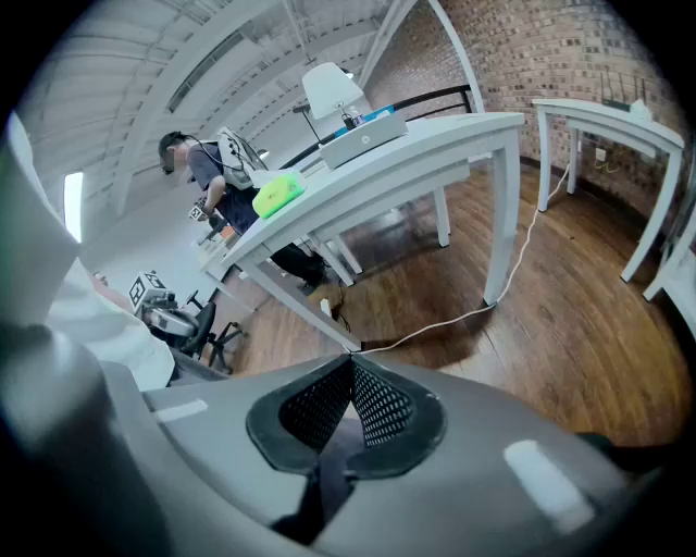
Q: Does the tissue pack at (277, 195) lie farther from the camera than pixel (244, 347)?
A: Nope.
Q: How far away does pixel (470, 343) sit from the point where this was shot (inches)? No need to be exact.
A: Estimated at 24 in.
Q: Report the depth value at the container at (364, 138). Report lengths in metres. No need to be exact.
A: It's 0.35 m away.
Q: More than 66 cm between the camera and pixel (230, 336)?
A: Yep.
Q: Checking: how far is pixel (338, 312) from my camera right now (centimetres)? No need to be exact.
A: I'd estimate 113 cm.
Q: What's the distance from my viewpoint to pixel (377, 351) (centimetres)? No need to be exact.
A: That's 81 cm.
